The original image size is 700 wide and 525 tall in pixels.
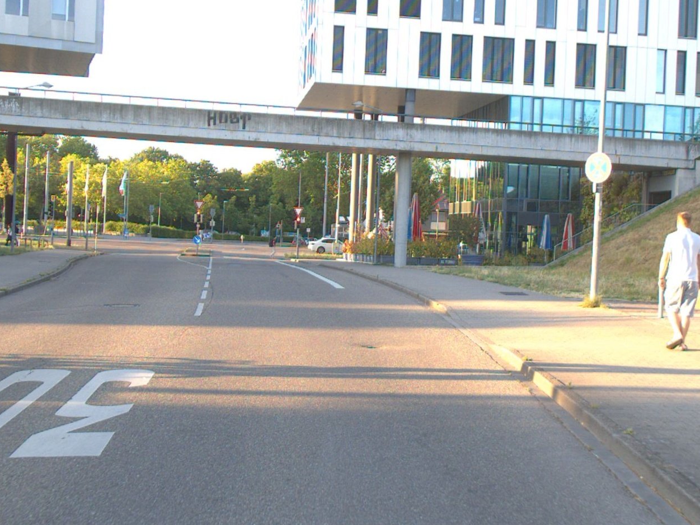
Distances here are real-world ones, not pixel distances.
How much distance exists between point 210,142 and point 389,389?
37.5 metres

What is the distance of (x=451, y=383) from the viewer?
9519mm

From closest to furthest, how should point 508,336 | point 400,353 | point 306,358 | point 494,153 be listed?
point 306,358 → point 400,353 → point 508,336 → point 494,153

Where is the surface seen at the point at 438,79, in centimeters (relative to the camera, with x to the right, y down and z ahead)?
(551, -1083, 5601)

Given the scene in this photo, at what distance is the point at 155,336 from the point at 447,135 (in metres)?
33.0

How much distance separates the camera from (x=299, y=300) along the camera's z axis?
68.2ft

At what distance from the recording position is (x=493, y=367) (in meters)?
10.7

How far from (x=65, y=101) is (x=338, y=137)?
12962 millimetres

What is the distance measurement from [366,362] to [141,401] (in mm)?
3392

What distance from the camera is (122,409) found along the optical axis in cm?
772

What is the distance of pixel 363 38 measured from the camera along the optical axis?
55.2 metres

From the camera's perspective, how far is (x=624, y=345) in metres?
12.4

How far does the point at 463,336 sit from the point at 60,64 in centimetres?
5285

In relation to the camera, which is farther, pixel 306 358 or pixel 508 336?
pixel 508 336

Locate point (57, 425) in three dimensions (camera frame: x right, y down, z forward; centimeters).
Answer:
(-230, 122, 710)

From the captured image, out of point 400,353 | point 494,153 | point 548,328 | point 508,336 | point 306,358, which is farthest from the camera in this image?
point 494,153

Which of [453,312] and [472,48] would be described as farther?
[472,48]

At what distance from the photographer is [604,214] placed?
54.3 meters

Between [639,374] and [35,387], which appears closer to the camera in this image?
[35,387]

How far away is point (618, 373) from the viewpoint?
9633 mm

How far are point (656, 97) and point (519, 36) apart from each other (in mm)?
9533

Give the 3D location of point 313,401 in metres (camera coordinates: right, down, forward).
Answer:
(-0.34, 1.22, 8.37)

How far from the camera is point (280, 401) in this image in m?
8.37
